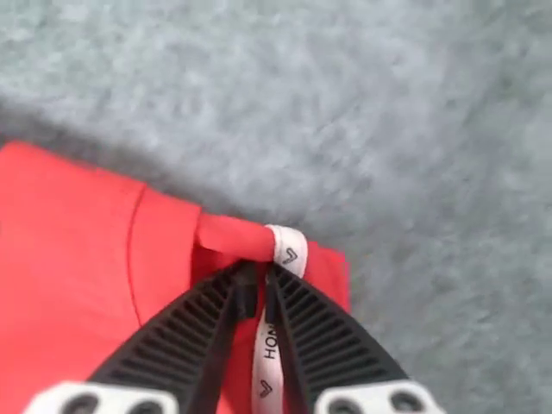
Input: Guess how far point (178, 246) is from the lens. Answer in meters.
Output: ~0.10 meters
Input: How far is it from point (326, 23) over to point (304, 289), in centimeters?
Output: ~8 centimeters
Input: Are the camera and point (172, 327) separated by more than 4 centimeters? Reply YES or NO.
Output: YES
